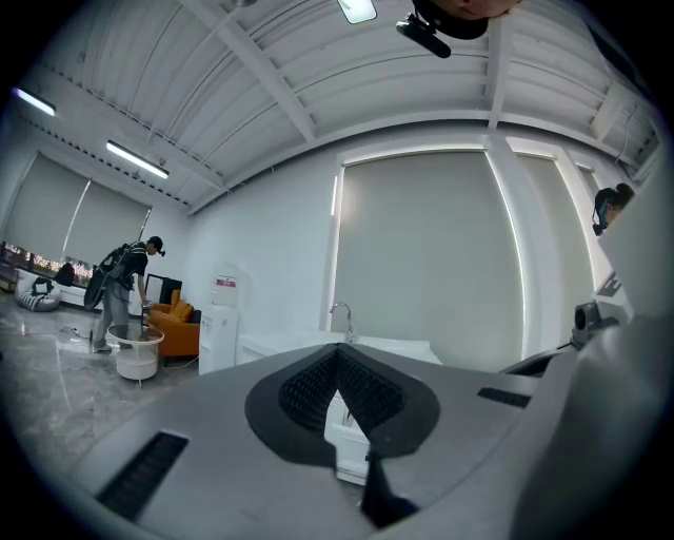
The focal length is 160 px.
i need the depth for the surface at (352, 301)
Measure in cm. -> 125 cm
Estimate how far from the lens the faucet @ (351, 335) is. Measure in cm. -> 95 cm
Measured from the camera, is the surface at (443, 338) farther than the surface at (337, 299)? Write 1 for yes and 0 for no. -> 0
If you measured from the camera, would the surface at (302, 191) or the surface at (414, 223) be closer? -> the surface at (414, 223)
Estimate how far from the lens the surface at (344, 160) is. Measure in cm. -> 156 cm
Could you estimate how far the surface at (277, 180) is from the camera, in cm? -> 180 cm
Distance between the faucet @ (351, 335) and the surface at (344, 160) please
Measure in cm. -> 173 cm
